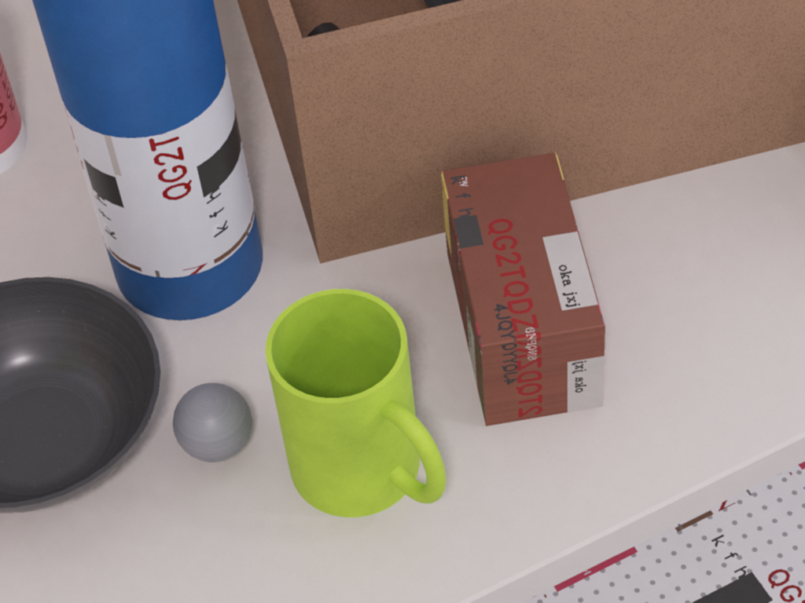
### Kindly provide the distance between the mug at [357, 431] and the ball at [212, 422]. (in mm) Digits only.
97

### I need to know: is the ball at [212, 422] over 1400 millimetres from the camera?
Nope

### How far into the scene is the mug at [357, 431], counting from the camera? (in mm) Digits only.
957

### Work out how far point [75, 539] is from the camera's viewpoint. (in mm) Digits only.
1023

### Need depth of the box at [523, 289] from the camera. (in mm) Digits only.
1011

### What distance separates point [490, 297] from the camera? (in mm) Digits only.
1009

